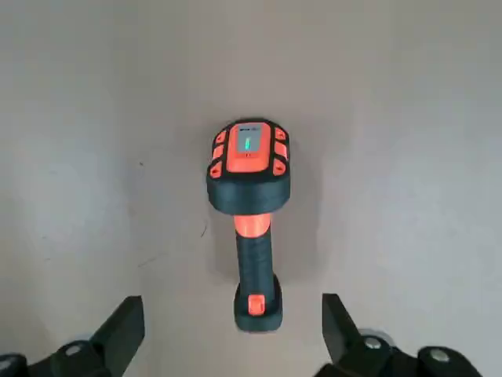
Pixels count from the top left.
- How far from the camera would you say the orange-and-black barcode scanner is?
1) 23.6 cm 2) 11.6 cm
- 1) 23.6 cm
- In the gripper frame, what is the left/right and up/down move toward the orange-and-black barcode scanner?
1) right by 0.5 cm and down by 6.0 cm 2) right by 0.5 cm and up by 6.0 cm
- 2) right by 0.5 cm and up by 6.0 cm
